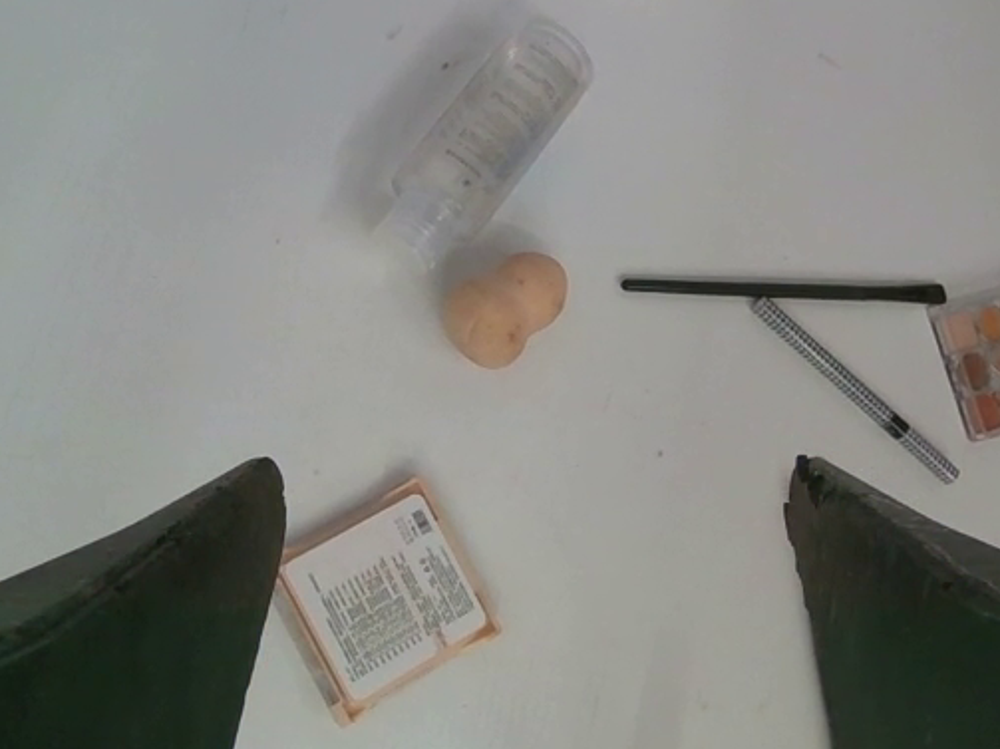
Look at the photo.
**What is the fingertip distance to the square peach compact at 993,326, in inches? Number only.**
14.5

